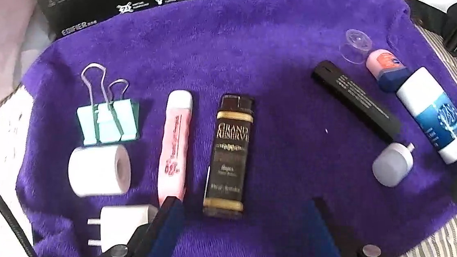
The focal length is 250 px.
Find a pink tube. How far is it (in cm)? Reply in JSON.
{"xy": [176, 146], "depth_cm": 14.6}
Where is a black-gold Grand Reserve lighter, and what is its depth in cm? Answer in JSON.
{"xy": [229, 155], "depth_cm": 14.7}
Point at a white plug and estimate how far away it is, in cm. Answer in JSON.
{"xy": [118, 223], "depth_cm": 11.1}
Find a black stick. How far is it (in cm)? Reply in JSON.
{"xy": [355, 99], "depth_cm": 16.9}
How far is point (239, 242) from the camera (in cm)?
13.5
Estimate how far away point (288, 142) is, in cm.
16.4
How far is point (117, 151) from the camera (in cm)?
13.1
